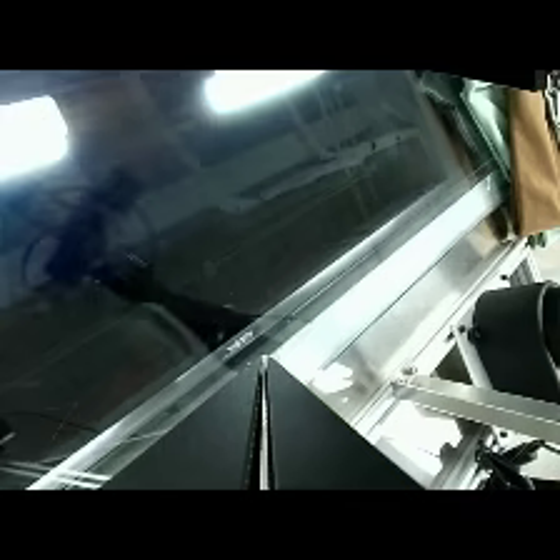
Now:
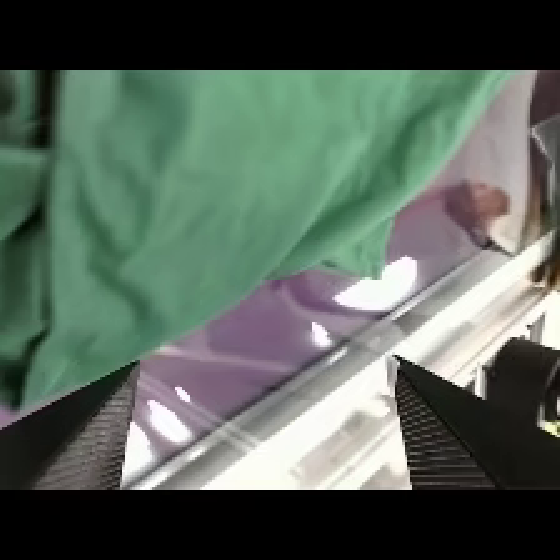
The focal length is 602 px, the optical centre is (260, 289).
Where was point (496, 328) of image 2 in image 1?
[463, 287]
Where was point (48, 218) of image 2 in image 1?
out of view
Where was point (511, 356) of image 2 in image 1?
[488, 308]
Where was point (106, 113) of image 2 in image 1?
out of view
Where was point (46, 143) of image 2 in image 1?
out of view
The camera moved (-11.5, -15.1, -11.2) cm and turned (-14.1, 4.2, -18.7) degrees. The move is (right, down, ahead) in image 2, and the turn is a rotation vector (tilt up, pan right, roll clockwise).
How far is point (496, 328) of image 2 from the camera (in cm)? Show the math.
Same point in image 1: (463, 287)
Lens distortion: small
Without the rotation = (463, 287) rotated by (14.1, -4.2, 18.7) degrees = (433, 199)
Disparity in y = 199 - 328 = -129 px
Pixels from centre = 199 - 289 = -90 px
Depth = (focal length × move down - pixels from centre × move ahead) / disparity = (602 × (-15.1) - (-90) × (-11.2)) / (-129) = (-9090.2 - 1008) / (-129) = -10098.2 / (-129) = 78.3 cm
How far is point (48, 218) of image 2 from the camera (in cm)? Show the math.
Same point in image 1: out of view, so can't triangulate
Depth by eye ≈ 31.0 cm
